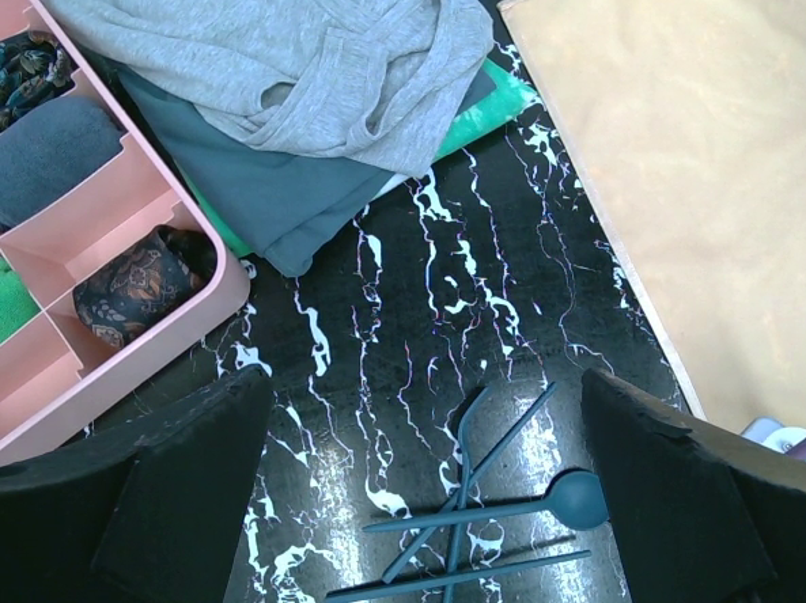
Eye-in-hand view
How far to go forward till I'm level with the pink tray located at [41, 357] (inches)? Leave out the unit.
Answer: 5.2
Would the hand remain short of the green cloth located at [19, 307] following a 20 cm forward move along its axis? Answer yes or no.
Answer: no
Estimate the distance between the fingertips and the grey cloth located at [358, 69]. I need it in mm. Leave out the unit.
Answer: 302
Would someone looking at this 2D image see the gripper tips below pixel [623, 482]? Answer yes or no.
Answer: no
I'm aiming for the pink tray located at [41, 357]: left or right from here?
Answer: left
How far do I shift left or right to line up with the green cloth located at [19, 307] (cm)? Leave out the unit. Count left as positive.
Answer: 26.3
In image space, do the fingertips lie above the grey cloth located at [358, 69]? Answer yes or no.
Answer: no
